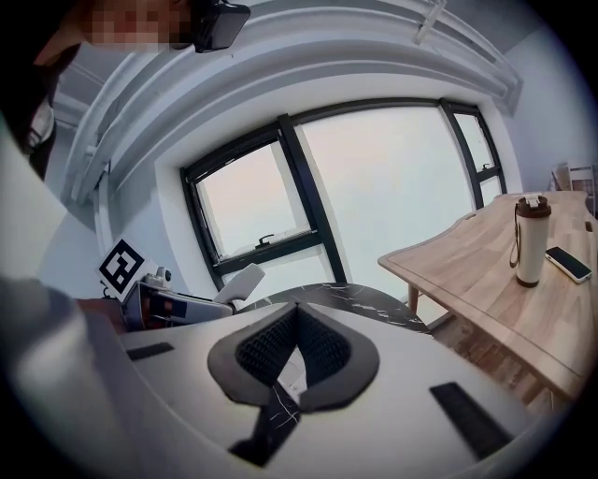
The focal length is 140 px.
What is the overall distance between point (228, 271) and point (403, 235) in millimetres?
1396

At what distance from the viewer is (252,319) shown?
8.0 cm

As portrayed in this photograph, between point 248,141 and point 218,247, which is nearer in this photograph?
point 248,141

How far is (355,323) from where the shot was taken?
0.243 ft

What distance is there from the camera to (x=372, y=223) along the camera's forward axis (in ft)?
3.181

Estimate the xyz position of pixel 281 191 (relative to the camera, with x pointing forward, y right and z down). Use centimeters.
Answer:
(98.4, -12.6, -32.2)

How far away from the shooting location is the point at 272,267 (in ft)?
3.380

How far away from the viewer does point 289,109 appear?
2.606 ft

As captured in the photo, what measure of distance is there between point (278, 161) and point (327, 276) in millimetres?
917

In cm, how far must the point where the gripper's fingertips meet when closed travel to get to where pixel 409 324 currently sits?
34.2

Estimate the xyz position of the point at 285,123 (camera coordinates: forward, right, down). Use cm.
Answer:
(83.4, -9.7, -78.3)

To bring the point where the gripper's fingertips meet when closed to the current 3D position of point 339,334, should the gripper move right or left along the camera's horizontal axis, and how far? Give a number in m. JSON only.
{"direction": "right", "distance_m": 0.028}

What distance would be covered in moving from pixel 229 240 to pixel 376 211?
1.147m

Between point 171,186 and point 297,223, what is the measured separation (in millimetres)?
996

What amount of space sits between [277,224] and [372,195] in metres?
0.726

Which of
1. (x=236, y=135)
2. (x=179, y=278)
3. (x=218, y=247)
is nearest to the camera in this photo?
(x=179, y=278)

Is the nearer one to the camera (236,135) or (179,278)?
(179,278)

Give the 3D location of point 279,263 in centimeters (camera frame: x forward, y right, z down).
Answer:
(102.3, -14.3, 20.0)

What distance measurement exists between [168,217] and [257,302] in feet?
2.630

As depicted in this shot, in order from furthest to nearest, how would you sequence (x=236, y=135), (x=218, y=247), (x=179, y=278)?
(x=218, y=247) > (x=236, y=135) > (x=179, y=278)

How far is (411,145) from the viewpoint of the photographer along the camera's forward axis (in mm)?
876

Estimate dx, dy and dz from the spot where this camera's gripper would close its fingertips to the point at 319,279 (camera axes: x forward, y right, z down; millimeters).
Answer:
(915, 154, 268)

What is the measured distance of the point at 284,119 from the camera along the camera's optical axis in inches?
32.66

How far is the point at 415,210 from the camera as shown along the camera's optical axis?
93.4 cm

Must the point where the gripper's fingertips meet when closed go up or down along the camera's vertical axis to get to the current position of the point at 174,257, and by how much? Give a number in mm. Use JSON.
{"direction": "down", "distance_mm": 81}

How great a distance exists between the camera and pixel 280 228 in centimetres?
101.9
